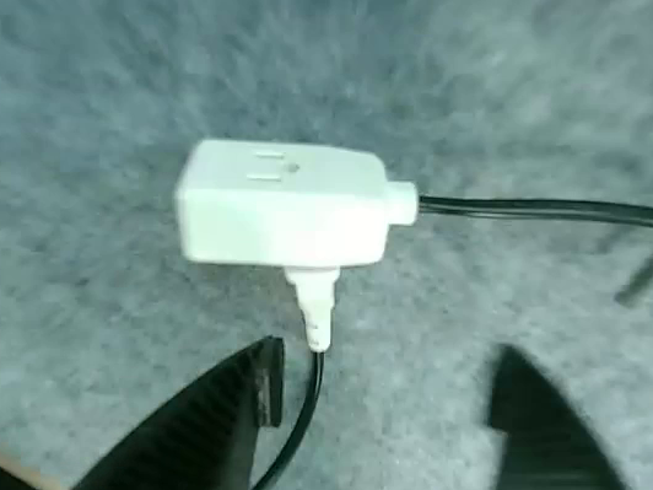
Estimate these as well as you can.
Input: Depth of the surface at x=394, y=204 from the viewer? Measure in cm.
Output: Around 13.1 centimeters
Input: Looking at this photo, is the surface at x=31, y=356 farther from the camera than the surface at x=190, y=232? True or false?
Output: True
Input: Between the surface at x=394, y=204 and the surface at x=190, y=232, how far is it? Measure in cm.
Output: Around 4.9 centimeters
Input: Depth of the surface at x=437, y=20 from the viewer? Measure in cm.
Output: Around 13.2 centimeters
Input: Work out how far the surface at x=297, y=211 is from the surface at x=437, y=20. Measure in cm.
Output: Around 5.6 centimeters
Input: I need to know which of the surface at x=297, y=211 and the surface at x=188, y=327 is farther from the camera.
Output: The surface at x=188, y=327
